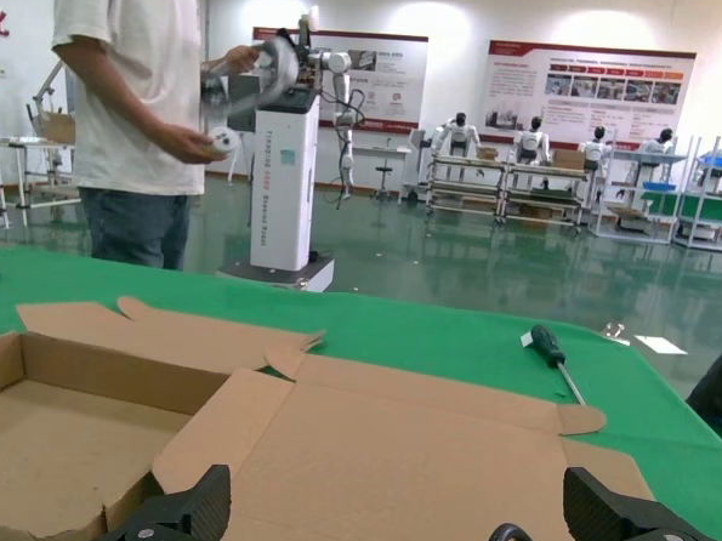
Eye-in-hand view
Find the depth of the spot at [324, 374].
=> 17.4 inches
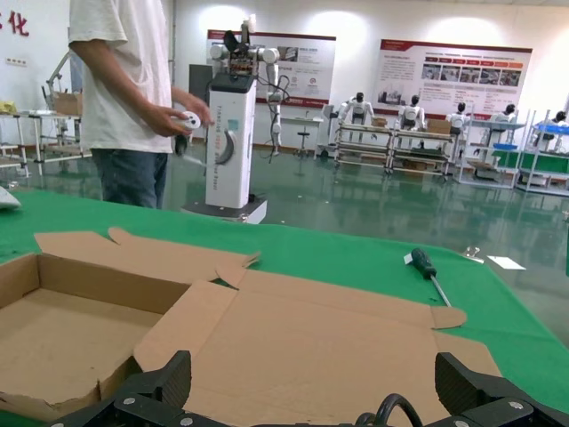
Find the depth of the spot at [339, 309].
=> 16.4 inches
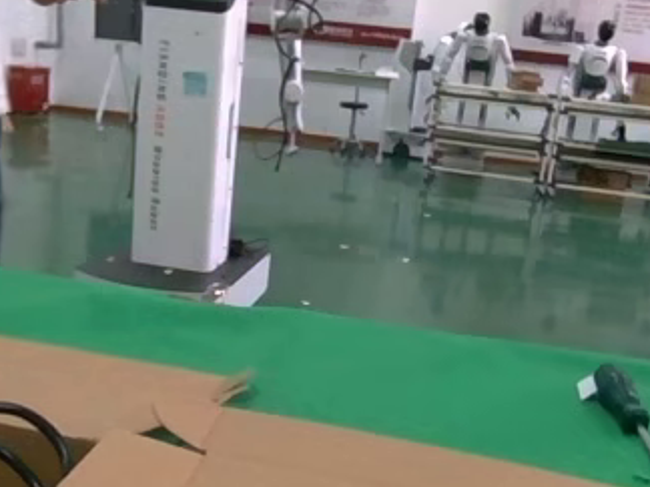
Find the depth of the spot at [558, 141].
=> 252.2 inches
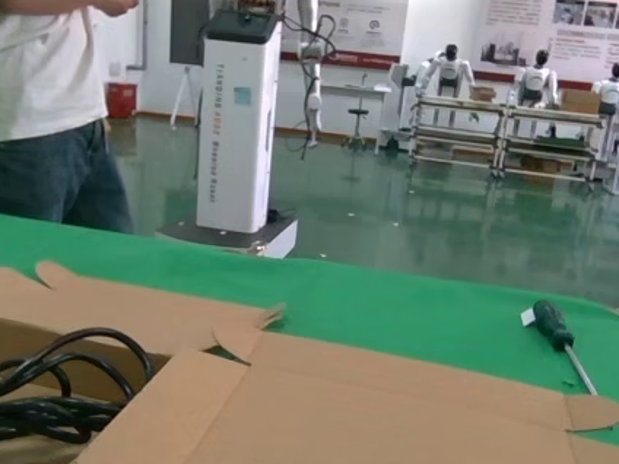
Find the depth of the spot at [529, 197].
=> 211.8 inches
